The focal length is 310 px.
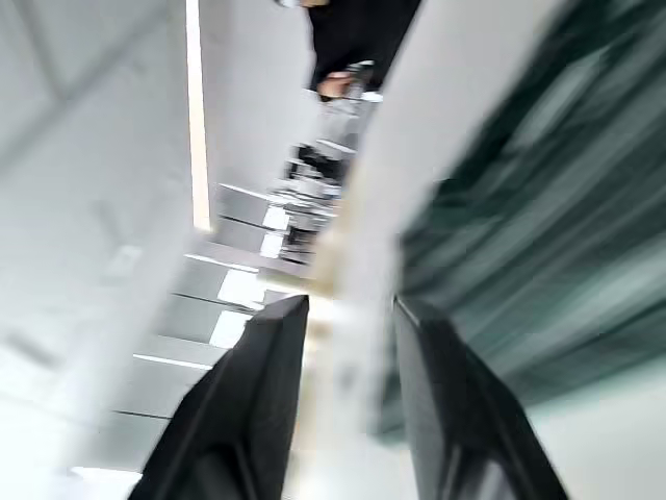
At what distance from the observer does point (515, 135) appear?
0.235m

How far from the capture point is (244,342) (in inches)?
2.72

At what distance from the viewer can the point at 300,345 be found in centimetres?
8.6

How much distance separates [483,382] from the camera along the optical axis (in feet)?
0.205

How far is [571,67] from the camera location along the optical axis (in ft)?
0.661

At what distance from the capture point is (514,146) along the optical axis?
0.233 metres

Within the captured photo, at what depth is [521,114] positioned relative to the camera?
23.5 cm

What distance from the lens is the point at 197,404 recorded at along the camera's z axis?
60mm

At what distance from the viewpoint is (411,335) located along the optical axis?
0.074 metres
